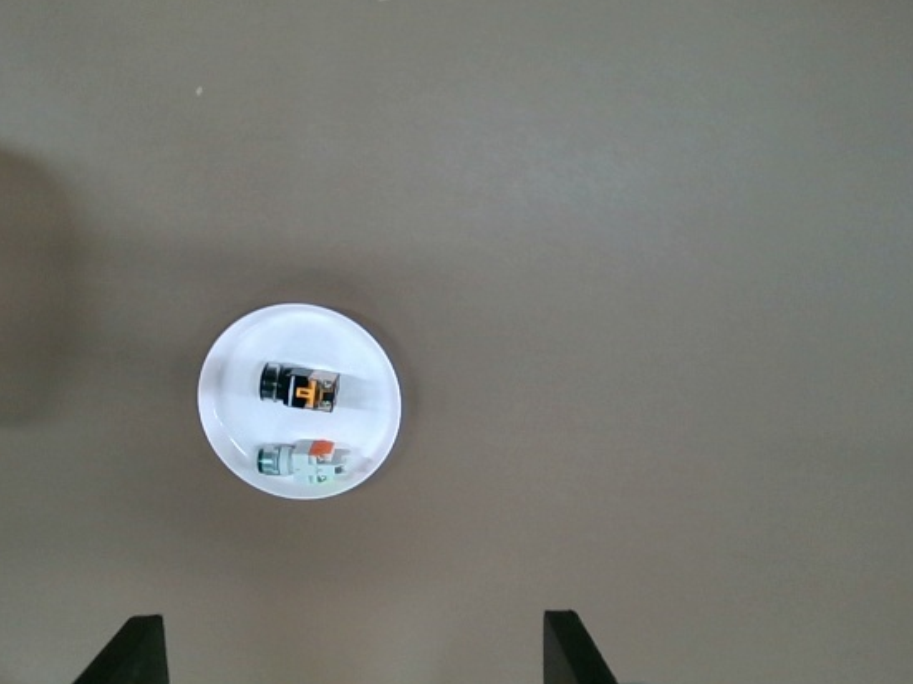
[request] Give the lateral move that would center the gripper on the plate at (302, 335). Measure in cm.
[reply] left 6.9 centimeters
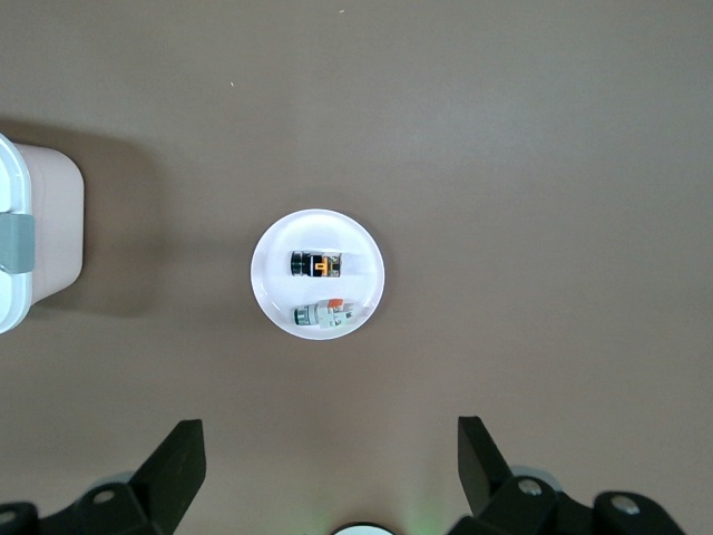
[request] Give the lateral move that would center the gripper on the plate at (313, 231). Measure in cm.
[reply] left 4.7 centimeters
